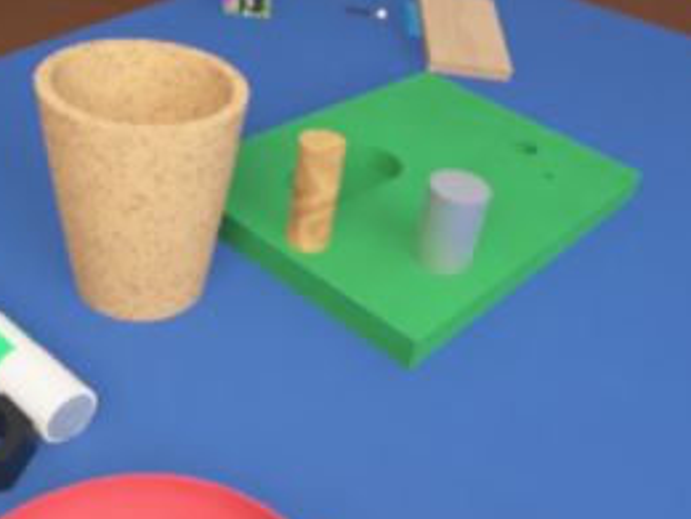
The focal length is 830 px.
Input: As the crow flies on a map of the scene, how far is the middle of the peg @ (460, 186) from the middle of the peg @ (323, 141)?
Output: roughly 0.054 meters
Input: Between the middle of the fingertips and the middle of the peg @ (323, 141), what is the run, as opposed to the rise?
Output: roughly 0.208 meters
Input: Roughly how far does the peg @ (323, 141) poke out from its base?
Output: roughly 0.044 meters
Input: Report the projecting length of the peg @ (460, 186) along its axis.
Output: roughly 0.033 meters
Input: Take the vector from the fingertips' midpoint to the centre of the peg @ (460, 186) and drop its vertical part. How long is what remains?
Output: roughly 0.214 meters
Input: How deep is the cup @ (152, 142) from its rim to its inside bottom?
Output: roughly 0.076 meters
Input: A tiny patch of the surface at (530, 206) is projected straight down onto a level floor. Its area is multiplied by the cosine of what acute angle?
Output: roughly 0°
